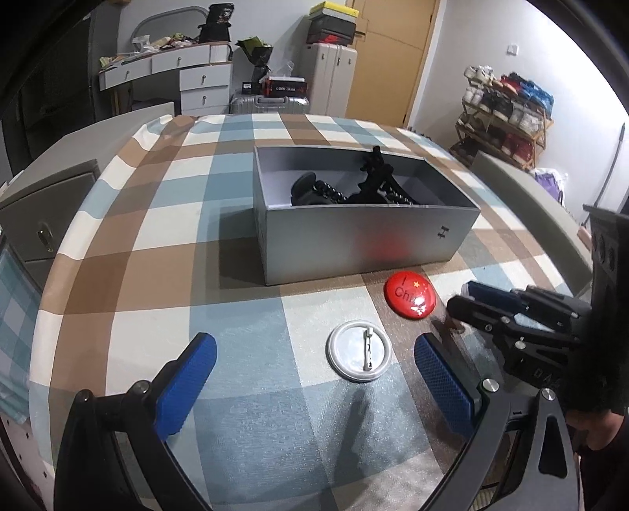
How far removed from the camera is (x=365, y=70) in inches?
63.36

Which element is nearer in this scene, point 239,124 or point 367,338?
point 367,338

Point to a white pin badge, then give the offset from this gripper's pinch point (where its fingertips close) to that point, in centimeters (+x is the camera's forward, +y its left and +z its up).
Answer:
(360, 355), offset (1.0, -2.8, -1.8)

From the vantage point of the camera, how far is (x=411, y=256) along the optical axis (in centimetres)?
19.0

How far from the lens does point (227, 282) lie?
165 millimetres

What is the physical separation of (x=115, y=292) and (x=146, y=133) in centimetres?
35.0

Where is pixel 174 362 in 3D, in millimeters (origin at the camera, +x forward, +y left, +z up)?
(77, 54, -36)

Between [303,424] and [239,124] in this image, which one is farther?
[239,124]

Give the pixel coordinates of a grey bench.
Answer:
[530,208]

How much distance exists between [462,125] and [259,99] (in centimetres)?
136.4

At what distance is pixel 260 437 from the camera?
0.335 feet

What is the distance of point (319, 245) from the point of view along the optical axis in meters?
0.15

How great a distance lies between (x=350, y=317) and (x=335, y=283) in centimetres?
2.9

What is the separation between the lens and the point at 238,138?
0.35 meters

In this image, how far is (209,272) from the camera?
0.552ft

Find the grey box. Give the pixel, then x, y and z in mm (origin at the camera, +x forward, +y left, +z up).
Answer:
[365, 239], at (160, -33, 19)

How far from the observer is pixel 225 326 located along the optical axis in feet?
0.47

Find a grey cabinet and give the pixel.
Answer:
(47,220)

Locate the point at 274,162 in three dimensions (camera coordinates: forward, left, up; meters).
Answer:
(0.194, 0.035, 0.092)

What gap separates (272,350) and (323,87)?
171.5cm

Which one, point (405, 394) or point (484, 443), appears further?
point (405, 394)
